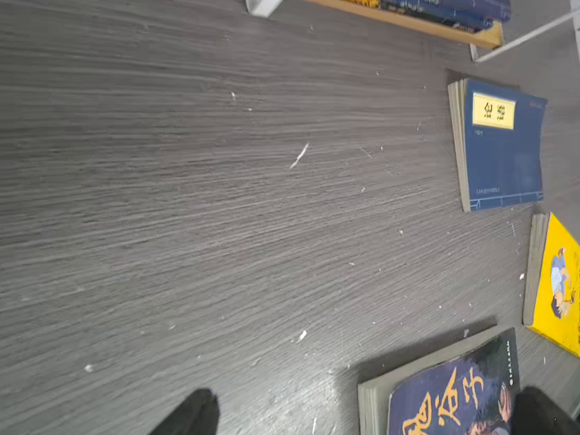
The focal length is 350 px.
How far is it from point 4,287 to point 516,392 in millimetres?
416

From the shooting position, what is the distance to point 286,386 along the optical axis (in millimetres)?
236

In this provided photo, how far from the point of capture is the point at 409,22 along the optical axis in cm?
27.9

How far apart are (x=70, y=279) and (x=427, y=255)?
0.262 meters

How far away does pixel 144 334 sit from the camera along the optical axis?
20.3 centimetres

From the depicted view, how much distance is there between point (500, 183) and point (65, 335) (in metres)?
0.401

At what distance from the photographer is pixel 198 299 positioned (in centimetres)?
21.6

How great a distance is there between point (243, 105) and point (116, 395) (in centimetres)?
16.5

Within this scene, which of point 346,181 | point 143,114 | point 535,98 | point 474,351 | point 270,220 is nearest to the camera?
point 143,114

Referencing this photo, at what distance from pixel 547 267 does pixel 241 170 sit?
1.342 feet

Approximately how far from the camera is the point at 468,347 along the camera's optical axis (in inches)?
12.20

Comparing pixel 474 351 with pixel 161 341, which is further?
pixel 474 351

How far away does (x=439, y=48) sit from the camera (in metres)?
0.353

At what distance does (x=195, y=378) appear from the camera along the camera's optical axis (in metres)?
0.212

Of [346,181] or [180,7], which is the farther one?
[346,181]

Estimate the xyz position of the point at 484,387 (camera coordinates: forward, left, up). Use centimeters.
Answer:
(31.4, -18.9, -15.5)

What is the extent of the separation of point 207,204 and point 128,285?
56 mm

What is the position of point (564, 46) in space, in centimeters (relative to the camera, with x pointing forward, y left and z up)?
(54.8, -49.8, 29.4)

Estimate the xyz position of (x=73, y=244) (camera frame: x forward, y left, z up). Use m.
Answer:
(0.193, 0.099, -0.012)

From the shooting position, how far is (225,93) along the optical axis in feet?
0.767

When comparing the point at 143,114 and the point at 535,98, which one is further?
the point at 535,98

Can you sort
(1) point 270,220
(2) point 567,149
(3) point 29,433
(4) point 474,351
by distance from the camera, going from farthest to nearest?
(2) point 567,149 > (4) point 474,351 > (1) point 270,220 > (3) point 29,433

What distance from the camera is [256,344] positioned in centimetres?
23.0
